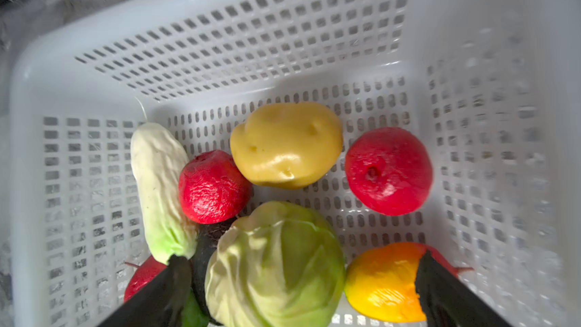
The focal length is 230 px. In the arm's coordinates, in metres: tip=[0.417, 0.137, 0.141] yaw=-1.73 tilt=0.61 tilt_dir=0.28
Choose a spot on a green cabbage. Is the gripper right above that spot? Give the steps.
Green cabbage: pixel (275, 276)
Going straight down, the gripper lands at: (338, 206)
Error right in the picture ≈ -0.025 m
Error up in the picture ≈ -0.020 m
Picture right, in the arm's axes = (cos(yaw), sin(yaw)) = (cos(-1.73), sin(-1.73)) = (-0.159, -0.987)
Picture up, in the arm's axes = (-sin(yaw), cos(yaw)) = (0.987, -0.159)
Move = error right × picture right + error up × picture up = -0.025 × (-0.159, -0.987) + (-0.020) × (0.987, -0.159) = (-0.016, 0.028) m
Goal = tip + move = (0.417, 0.137) + (-0.016, 0.028) = (0.401, 0.165) m
Length of the move = √((-0.016)² + 0.028²) = 0.032 m
Lined up (within 0.02 m)? 0.032 ≥ 0.02, so no
